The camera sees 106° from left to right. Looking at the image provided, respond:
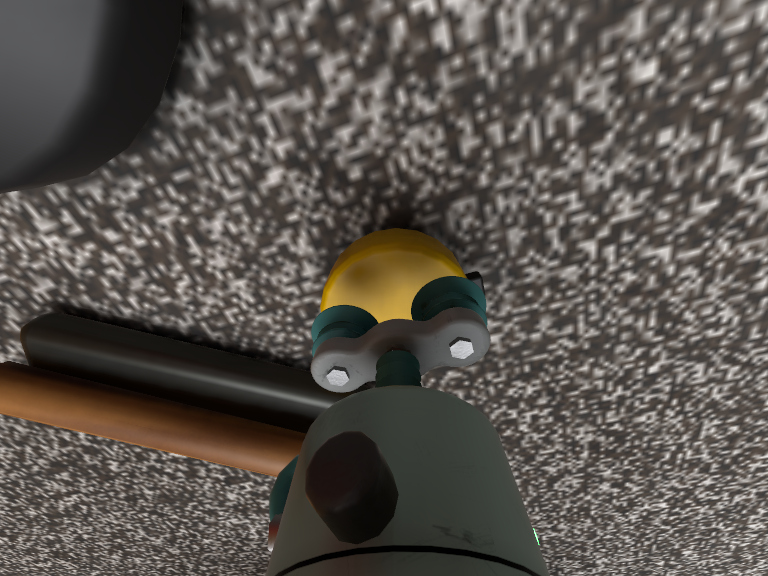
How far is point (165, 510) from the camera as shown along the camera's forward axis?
0.361 m

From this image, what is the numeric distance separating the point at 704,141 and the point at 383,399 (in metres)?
0.233

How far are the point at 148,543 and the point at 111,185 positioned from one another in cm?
49.7

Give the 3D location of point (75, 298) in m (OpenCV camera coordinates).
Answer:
(-0.231, 0.008, 0.219)

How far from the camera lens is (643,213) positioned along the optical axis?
0.184 m

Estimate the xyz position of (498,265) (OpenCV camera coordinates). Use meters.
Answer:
(0.079, -0.016, 0.202)

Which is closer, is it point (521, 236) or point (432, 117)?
point (432, 117)

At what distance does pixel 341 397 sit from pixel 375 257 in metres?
0.128

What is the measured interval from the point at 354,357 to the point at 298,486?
55 millimetres

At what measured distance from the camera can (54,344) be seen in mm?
203

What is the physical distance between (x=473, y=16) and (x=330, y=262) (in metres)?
0.152

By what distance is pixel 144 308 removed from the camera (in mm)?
222

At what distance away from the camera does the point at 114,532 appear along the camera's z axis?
0.390 m

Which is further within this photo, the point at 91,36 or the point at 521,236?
the point at 521,236

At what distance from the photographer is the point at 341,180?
17.7 cm

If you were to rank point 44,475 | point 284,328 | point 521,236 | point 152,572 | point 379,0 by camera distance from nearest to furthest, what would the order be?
point 379,0 < point 521,236 < point 284,328 < point 44,475 < point 152,572

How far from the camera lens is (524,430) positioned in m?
0.282

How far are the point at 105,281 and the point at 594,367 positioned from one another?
38.6 cm

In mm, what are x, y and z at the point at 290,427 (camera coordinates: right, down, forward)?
(-76, 114, 239)

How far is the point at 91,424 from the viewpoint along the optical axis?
0.192 m

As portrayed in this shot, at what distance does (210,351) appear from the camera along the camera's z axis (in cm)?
22.8

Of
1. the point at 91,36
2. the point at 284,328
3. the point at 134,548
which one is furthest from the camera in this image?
the point at 134,548

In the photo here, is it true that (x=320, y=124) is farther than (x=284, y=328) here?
No
